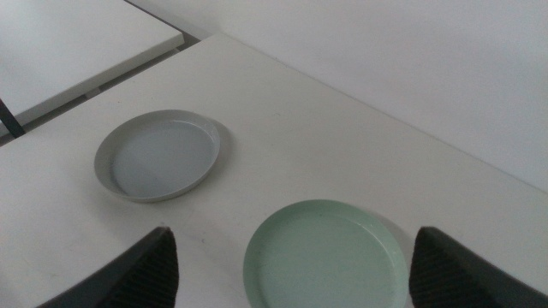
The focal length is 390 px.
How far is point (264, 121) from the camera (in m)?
0.66
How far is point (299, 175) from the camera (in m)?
0.58
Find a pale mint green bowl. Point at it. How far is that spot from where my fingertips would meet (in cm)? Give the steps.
Where the fingertips would meet: at (295, 256), depth ≈ 11.9 cm
Pale mint green bowl: at (324, 261), depth ≈ 48.1 cm
Ahead = object depth - fingertip depth = 48.1 - 11.9 = 36.2 cm
Right of the fingertips ≈ 5.5 cm
Down from the fingertips ≈ 10.2 cm
Total distance = sqrt(ahead^2 + right^2 + down^2) = sqrt(36.2^2 + 5.5^2 + 10.2^2) = 38.0 cm
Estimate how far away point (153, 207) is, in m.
0.55
